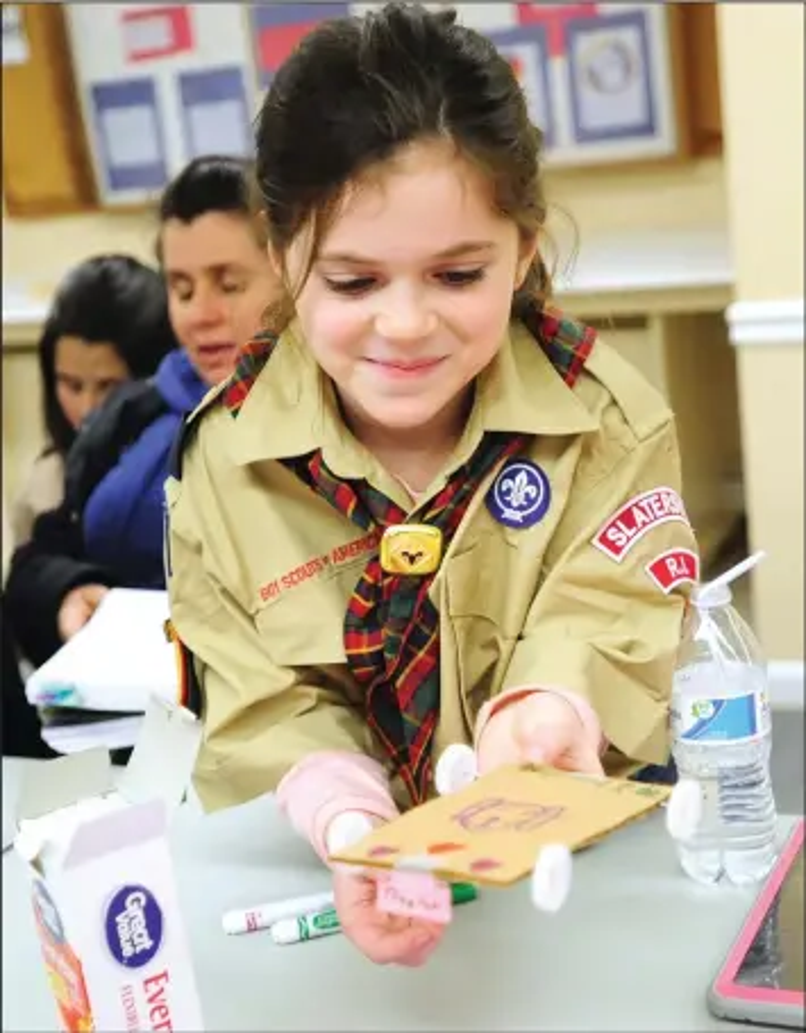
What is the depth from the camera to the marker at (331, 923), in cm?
87.6
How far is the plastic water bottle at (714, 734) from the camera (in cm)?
83.2
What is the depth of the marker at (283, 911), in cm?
89.1
